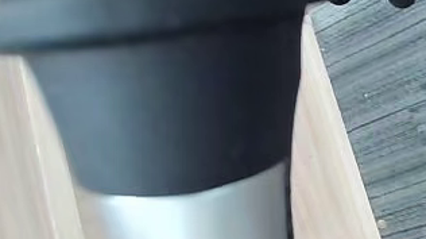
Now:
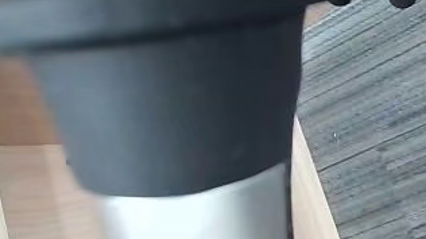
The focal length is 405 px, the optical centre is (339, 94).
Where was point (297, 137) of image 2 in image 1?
[328, 96]
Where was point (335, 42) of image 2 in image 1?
[370, 0]
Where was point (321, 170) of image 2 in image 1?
[351, 131]
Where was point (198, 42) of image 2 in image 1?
on the gripper
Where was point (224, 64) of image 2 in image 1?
on the gripper
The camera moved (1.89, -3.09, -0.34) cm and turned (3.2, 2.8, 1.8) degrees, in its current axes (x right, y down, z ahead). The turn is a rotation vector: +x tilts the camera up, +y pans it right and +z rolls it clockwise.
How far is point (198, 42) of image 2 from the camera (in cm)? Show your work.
In image 1: it moves with the camera, so can't triangulate
Depth by eye ≈ 4.9 cm
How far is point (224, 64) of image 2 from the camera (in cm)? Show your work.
In image 1: it moves with the camera, so can't triangulate
Depth by eye ≈ 5.2 cm
